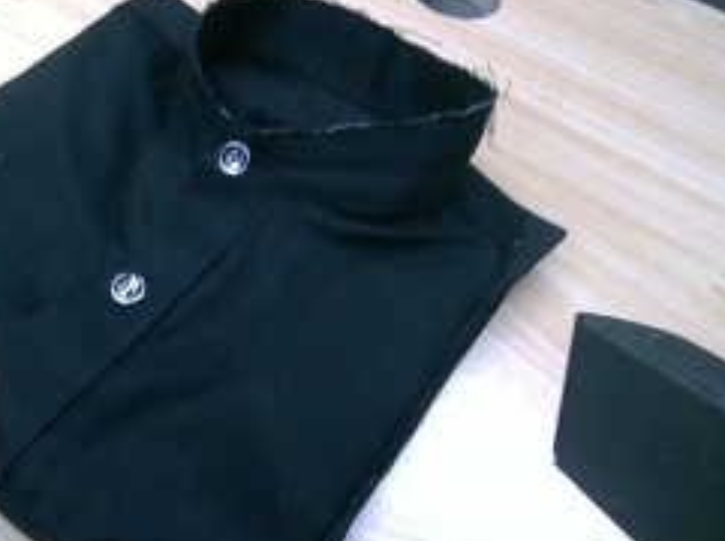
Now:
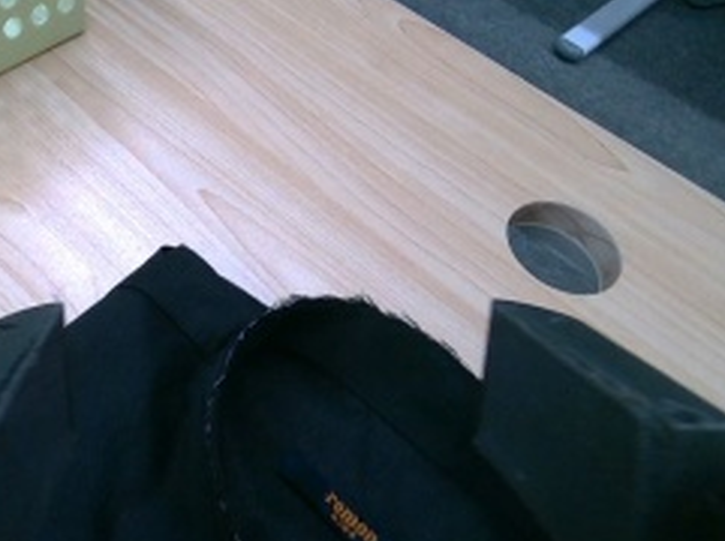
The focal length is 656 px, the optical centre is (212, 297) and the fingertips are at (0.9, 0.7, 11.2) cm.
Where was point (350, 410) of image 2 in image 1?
[296, 84]
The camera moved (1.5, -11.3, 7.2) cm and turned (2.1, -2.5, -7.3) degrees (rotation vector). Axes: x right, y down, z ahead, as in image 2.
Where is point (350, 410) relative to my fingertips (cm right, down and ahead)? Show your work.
Same point in image 1: (296, 84)
Lens distortion: small
Without the rotation = (296, 84) rotated by (-2.1, 2.5, 7.3) degrees = (349, 123)
Disparity in y = 123 − 410 = -287 px
Pixels from centre = 123 − 297 = -174 px
Depth = (focal length × move down − pixels from centre × move ahead) / disparity = (656 × (-11.3) − (-174) × 7.2) / (-287) = (-7412.8 − (-1252.8)) / (-287) = -6160 / (-287) = 21.5 cm
Right of the camera = (x − centre x) × depth / focal length = (350 − 212) × 21.5 / 656 = 4.5 cm
Down from the camera = (y − centre y) × depth / focal length = (410 − 297) × 21.5 / 656 = 3.7 cm
From the fingertips = (right, down, depth) − fingertips = (4.5, 3.7, 21.5) − (0.9, 0.7, 11.2) = (3.6, 3.0, 10.3) cm
Is that point where the fingertips would close? no
